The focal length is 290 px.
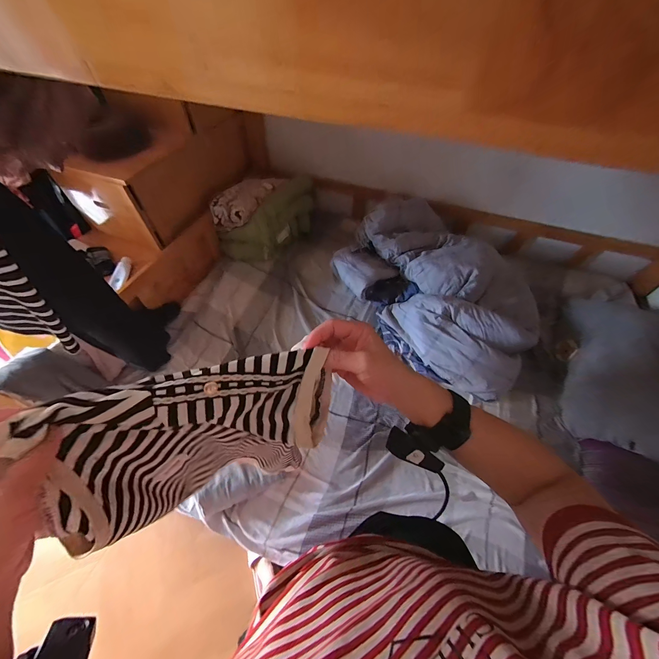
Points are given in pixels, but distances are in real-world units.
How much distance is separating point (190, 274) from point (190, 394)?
120.3cm

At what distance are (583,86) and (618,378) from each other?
121.3cm

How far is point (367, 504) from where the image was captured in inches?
33.11

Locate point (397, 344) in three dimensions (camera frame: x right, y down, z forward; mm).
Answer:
(278, 61, 1168)

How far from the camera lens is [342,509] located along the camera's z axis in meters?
0.838

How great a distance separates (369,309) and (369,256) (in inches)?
10.58

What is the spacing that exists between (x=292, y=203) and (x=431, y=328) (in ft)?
3.038

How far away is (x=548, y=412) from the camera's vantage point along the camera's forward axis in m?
1.029

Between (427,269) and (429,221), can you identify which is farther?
(429,221)

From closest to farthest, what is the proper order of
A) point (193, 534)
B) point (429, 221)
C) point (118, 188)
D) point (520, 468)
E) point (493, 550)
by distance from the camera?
point (520, 468) < point (493, 550) < point (118, 188) < point (193, 534) < point (429, 221)

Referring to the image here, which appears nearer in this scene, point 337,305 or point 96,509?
point 96,509

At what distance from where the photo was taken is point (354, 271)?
1241 mm

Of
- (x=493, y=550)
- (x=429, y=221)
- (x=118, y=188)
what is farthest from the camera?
(x=429, y=221)

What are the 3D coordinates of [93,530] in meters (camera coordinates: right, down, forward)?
(-0.198, 0.169, 0.240)

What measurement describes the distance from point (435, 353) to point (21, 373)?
1272mm

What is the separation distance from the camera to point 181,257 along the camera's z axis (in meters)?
1.247

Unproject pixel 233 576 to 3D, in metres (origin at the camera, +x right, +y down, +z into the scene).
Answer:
(-0.381, 0.974, 1.131)

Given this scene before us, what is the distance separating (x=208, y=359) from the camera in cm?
111.9

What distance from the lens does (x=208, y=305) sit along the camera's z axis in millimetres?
1284

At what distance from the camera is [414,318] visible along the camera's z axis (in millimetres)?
1099

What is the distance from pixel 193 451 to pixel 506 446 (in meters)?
0.370

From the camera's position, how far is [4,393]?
0.779 meters

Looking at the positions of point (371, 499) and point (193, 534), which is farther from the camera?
point (193, 534)
